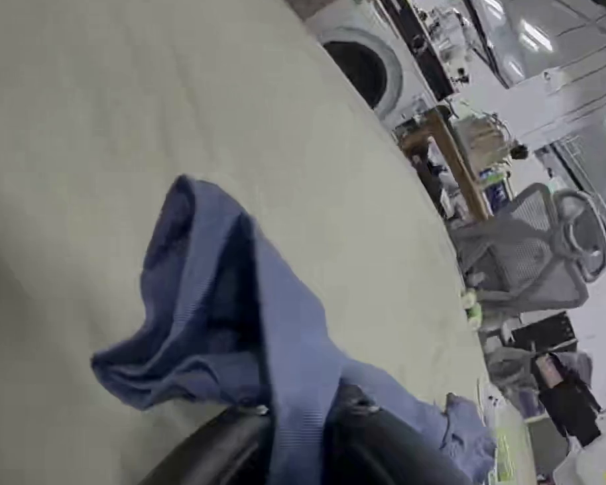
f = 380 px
How far is point (437, 104) from point (373, 352) in cm? Answer in a sentence.
=> Between point (437, 104) and point (373, 352), the distance is 128.6 centimeters.
Can you tell how far point (119, 425) is from the camera in cm? Answer in a sentence.
=> Relative to the camera, point (119, 425) sits at a depth of 14.6 centimeters.
How far from point (398, 309) is point (494, 132) in cm? Answer in a sentence.
=> A straight line from point (494, 132) to point (398, 309) would be 141.9 centimeters long.
Which is more close to camera, point (437, 104) or point (373, 352)? Answer in a sentence.
=> Out of point (437, 104) and point (373, 352), closest to the camera is point (373, 352).
